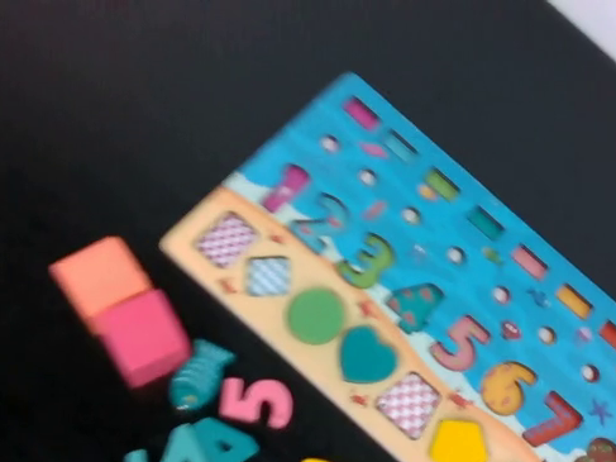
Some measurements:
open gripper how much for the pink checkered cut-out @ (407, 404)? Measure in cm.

That'd be about 3.3 cm.

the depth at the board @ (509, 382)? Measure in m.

It's about 0.490 m away.

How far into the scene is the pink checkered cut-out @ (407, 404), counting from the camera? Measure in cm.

Approximately 46.8 cm.

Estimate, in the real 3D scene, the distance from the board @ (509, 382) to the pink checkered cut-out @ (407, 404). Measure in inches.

Close to 2.8 in.

